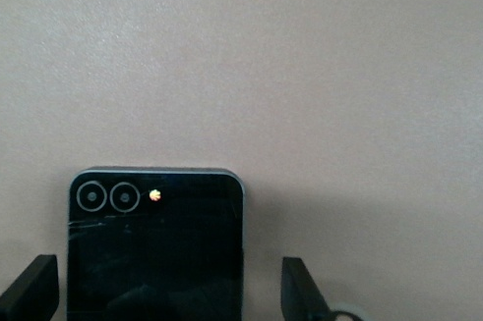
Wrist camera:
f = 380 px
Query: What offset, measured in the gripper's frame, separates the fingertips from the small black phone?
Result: Go 0.3 in to the left, 0.3 in up and 0.4 in back.
